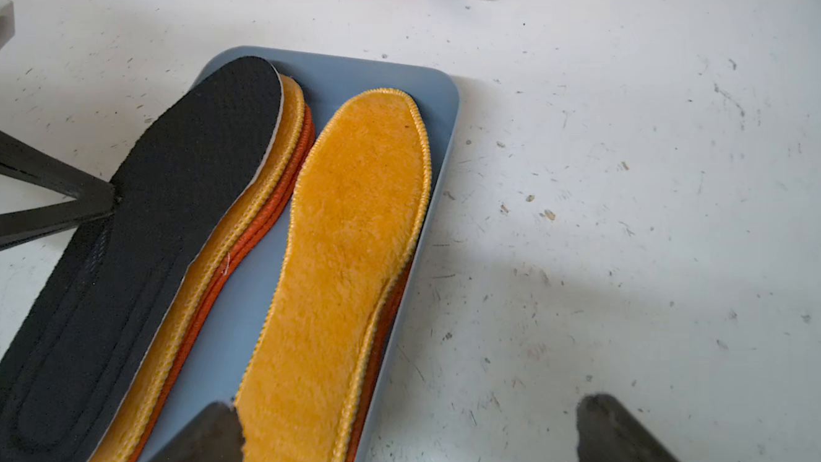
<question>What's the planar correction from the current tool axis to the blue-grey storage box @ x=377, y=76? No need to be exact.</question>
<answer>left 0.02 m, up 0.03 m</answer>
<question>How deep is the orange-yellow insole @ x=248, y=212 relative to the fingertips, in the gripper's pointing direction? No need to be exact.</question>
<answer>0.15 m</answer>
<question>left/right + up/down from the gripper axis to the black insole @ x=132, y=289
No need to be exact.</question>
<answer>left 0.15 m, down 0.06 m</answer>
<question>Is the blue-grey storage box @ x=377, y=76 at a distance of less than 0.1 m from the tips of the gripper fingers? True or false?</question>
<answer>false</answer>
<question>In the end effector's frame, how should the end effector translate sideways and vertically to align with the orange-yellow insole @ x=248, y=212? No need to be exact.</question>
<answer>left 0.09 m, down 0.03 m</answer>
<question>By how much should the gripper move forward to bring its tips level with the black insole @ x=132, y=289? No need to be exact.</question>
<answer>0.11 m</answer>
